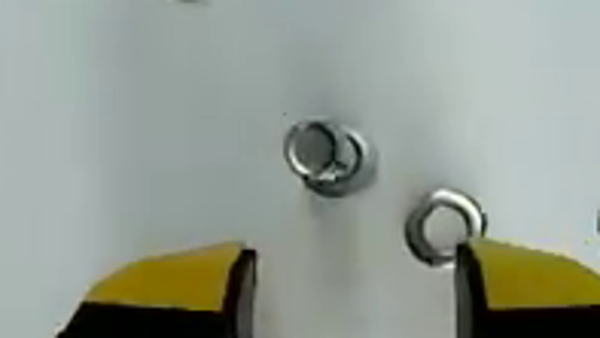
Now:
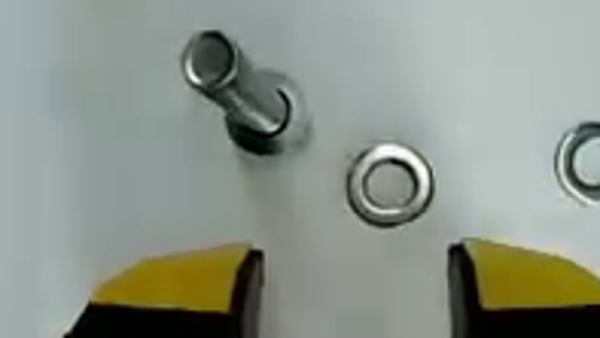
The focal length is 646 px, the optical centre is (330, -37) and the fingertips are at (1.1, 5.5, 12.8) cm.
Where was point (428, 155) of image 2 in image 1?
[482, 201]
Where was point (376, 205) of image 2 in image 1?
[431, 245]
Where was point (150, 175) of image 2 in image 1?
[213, 196]
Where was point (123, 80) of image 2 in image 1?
[192, 109]
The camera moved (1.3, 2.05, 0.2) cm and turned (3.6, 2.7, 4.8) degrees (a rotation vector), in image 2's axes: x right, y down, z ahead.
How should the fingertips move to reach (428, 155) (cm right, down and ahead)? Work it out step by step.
Match in image 1: (482, 201)
Lens distortion: too large to triangulate
Depth ≈ 14.2 cm
Right of the camera ≈ 2.2 cm
Down from the camera ≈ 4.4 cm
From the fingertips = (right, down, depth) - fingertips = (2.2, 4.4, 14.2) - (1.1, 5.5, 12.8) = (1.1, -1.1, 1.4) cm
Between the fingers? maybe
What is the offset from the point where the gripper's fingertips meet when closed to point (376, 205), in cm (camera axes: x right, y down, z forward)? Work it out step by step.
Match in image 1: (431, 245)
Lens distortion: too large to triangulate
Depth ≈ 13.7 cm
Right of the camera ≈ 1.0 cm
Down from the camera ≈ 5.4 cm
From the fingertips = (right, down, depth) - fingertips = (1.0, 5.4, 13.7) - (1.1, 5.5, 12.8) = (-0.1, -0.1, 0.9) cm
Between the fingers? maybe
